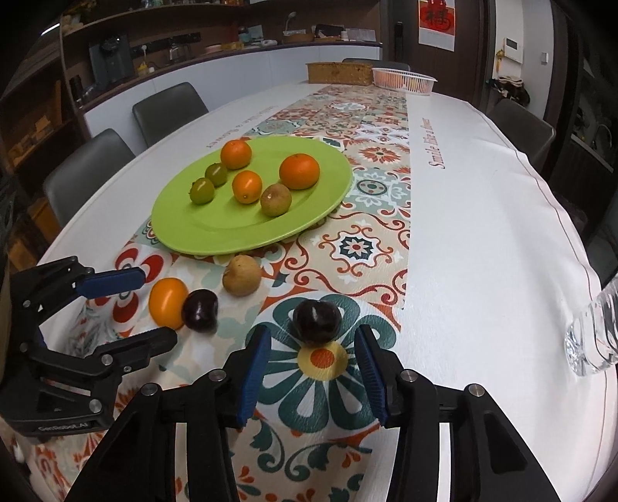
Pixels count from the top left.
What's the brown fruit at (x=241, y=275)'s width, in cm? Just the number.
2.5

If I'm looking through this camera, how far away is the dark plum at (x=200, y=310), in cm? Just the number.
13.2

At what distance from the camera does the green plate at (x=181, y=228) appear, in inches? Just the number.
7.7

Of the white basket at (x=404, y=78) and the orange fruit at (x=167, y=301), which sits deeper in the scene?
white basket

